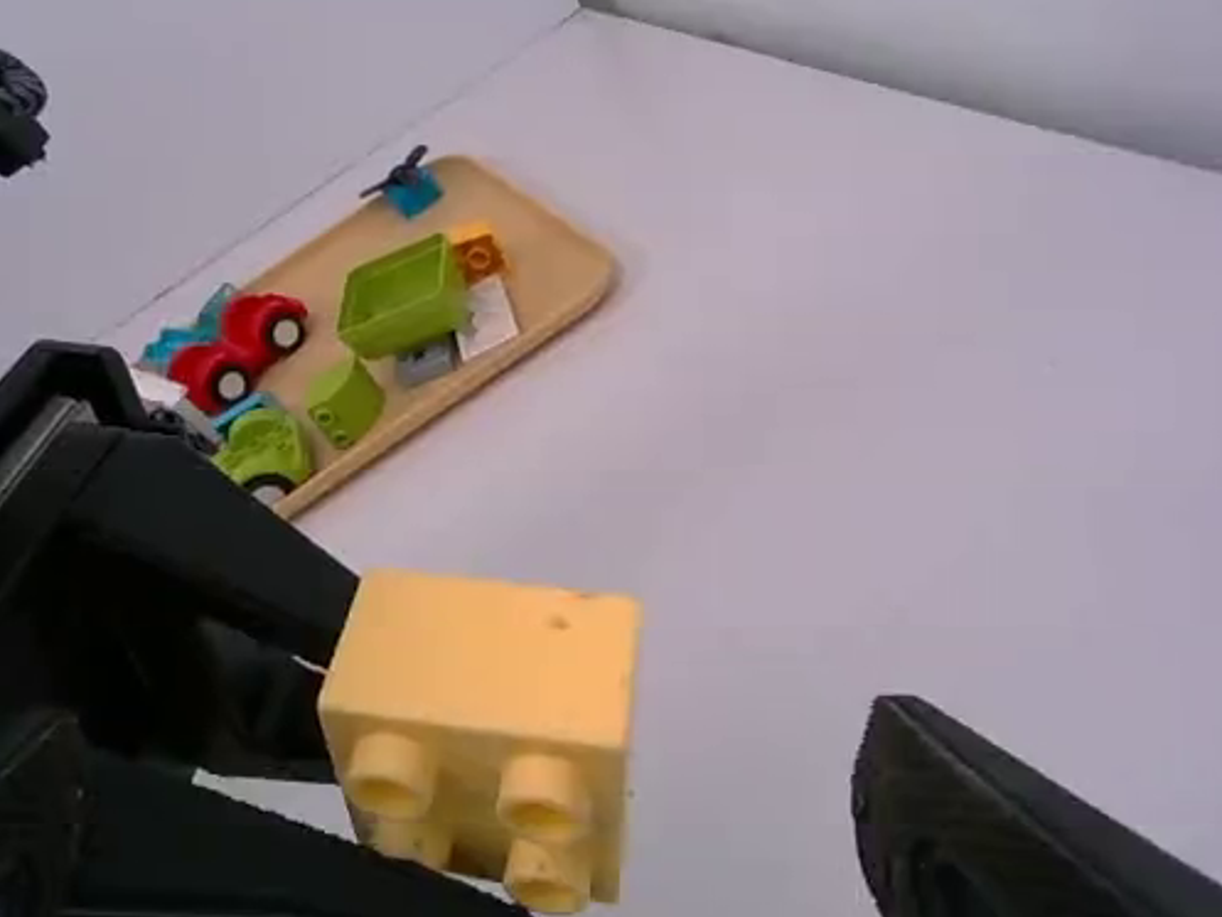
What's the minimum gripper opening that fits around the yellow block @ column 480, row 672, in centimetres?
The physical width of the yellow block @ column 480, row 672 comes out to 3.2 cm.
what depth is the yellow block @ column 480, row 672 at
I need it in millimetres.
Along the camera's viewing axis, the yellow block @ column 480, row 672 is 103 mm out.
